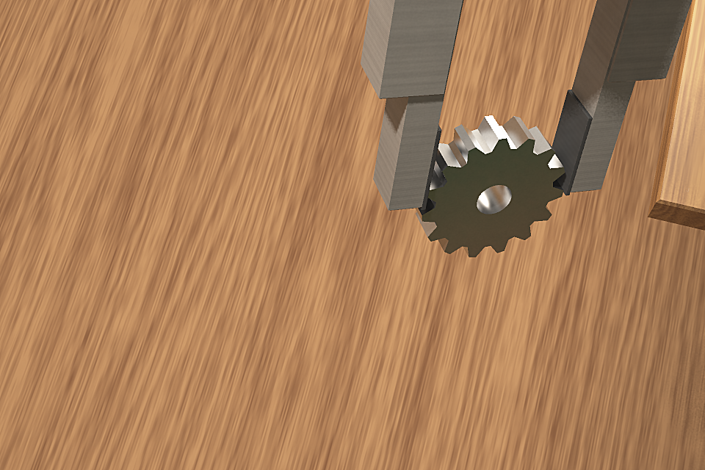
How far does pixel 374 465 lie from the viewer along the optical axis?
1.655 m

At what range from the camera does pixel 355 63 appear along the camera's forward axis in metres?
1.895

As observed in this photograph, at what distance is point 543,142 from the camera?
0.444m

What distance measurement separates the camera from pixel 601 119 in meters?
0.435

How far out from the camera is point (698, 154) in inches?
33.94

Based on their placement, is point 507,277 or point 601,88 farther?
point 507,277

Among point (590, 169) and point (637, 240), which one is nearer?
point (590, 169)

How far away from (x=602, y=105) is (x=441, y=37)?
7.5cm

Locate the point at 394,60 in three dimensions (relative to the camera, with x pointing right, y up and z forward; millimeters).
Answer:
(14, 56, 390)

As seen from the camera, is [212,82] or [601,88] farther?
[212,82]

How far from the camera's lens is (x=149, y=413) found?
5.520 ft

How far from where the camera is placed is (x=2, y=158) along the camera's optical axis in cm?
183.2

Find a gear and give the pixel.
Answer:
[490,186]

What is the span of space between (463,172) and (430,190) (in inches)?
0.52

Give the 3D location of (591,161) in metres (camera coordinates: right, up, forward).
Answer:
(0.088, 0.027, 0.448)

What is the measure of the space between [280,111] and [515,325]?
0.485m

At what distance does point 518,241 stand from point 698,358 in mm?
303

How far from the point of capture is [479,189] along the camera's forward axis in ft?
1.456
